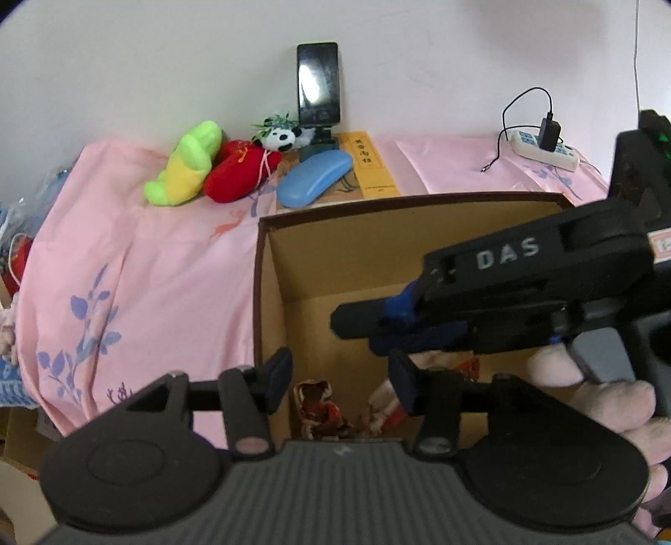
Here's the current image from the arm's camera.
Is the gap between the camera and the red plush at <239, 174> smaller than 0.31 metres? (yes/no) no
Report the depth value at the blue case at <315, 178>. Roughly 0.418 metres from the viewpoint.
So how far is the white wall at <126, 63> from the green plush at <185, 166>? My estimate is 0.294 metres.
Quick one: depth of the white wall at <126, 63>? 0.373 metres from the camera.
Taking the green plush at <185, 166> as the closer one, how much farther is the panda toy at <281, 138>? Depth difference is 0.065 metres.
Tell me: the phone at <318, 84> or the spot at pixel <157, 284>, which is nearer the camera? The spot at pixel <157, 284> is nearer the lens.
